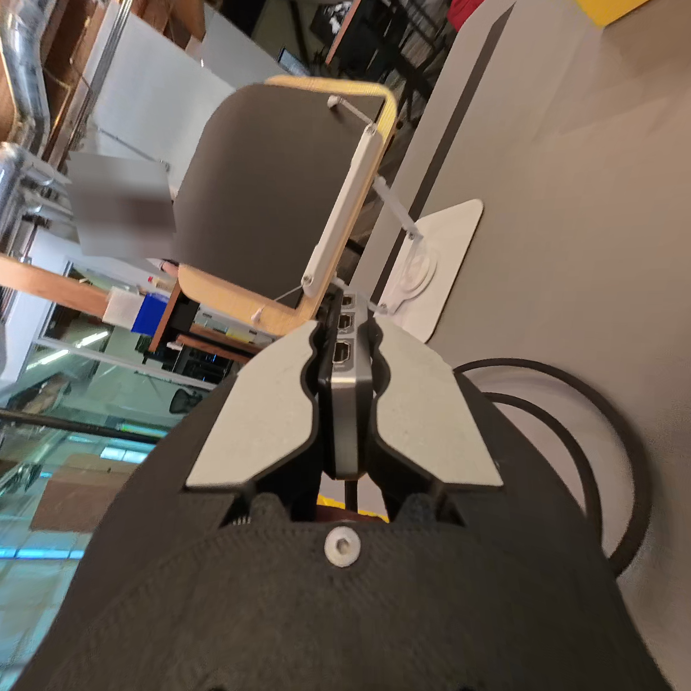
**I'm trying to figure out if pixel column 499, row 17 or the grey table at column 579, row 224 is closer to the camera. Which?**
The grey table at column 579, row 224.

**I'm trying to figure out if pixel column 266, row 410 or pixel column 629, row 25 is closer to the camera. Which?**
Pixel column 266, row 410.

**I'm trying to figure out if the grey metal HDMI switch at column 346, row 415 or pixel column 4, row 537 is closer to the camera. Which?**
The grey metal HDMI switch at column 346, row 415.

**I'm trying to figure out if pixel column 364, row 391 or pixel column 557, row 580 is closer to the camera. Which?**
Pixel column 557, row 580.

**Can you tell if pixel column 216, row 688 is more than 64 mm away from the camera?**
No.

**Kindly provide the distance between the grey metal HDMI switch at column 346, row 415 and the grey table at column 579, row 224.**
317 mm.

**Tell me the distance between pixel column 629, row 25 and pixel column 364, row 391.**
499 mm.

